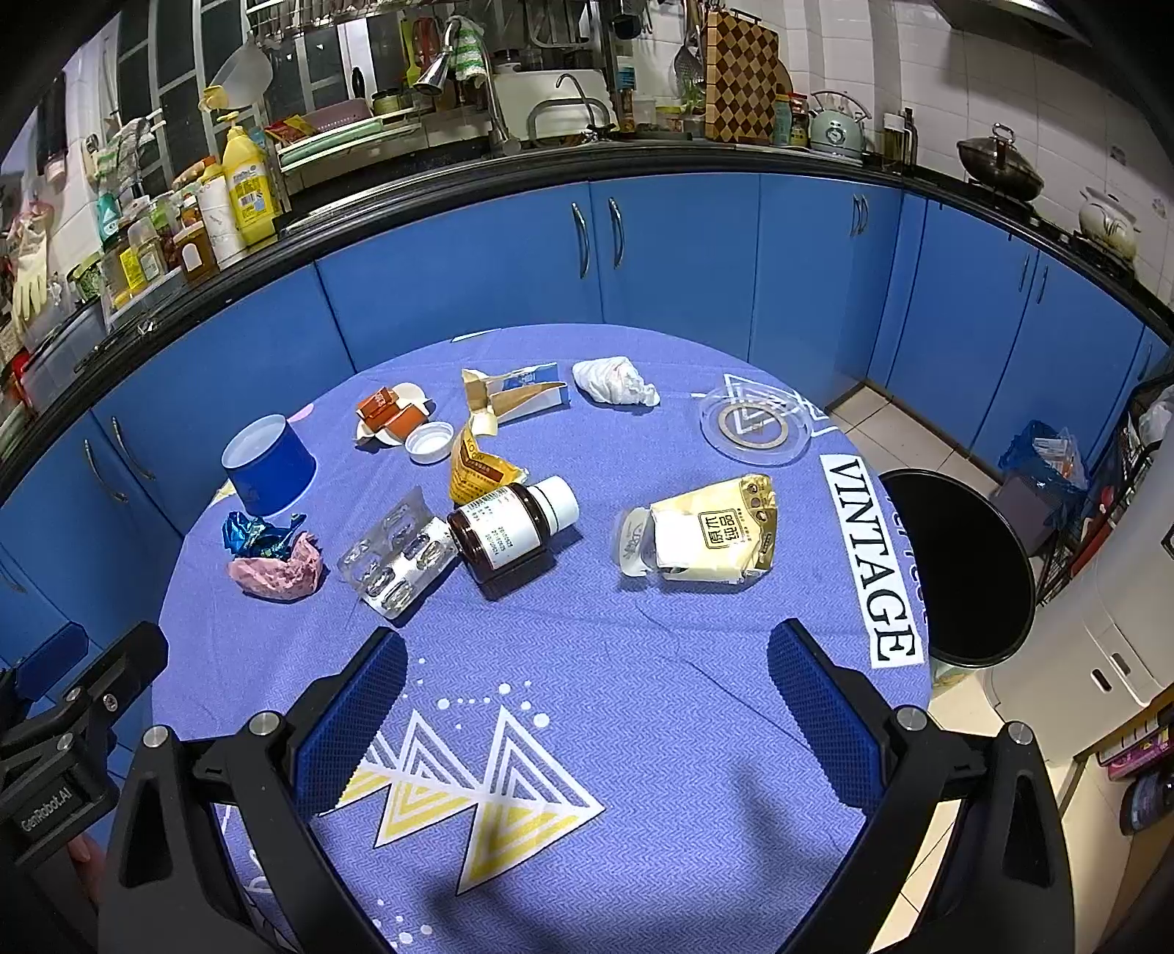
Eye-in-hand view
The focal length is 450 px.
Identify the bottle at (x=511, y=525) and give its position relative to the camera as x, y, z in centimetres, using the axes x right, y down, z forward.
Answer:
(-3.8, 1.3, 23.0)
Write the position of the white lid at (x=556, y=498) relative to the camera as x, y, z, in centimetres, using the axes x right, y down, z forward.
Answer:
(-1.7, 0.0, 24.7)
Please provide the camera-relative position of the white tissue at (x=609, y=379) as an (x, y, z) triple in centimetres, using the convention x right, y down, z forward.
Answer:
(1.8, -9.4, 34.4)
